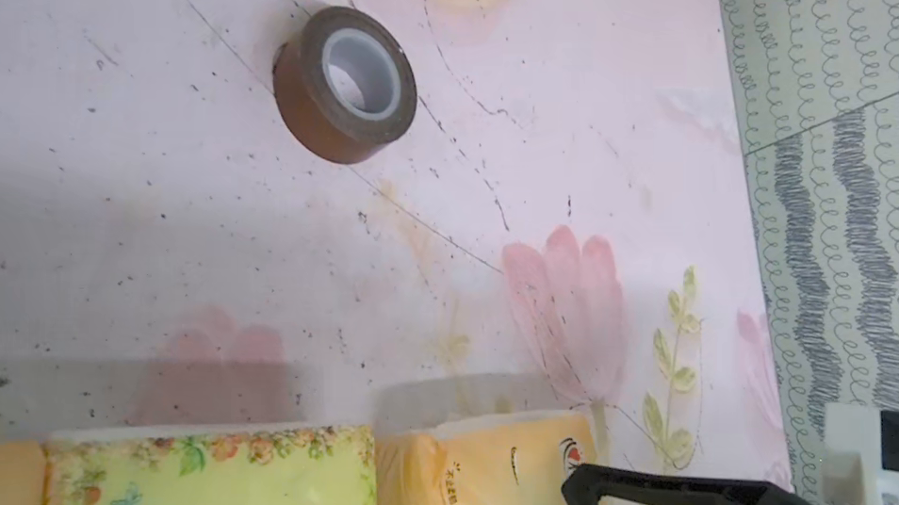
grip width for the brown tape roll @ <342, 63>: 2.4 inches
